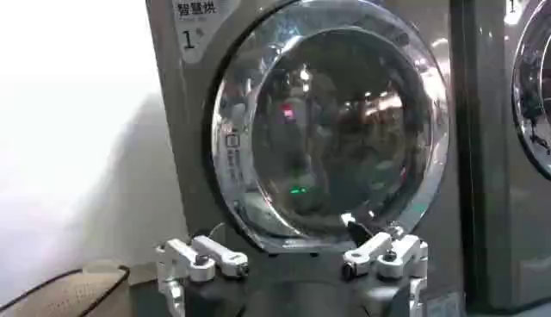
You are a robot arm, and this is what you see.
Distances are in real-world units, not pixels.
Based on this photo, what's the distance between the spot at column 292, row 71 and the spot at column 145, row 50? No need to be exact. 40 in.
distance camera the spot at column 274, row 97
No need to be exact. 23 in.
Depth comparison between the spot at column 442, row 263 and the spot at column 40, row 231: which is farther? The spot at column 40, row 231.
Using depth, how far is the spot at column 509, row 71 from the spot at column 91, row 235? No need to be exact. 64 in.
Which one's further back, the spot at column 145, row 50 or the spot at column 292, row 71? The spot at column 145, row 50.
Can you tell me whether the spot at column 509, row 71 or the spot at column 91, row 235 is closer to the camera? The spot at column 509, row 71.
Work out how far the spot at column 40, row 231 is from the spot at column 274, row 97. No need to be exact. 49 in.
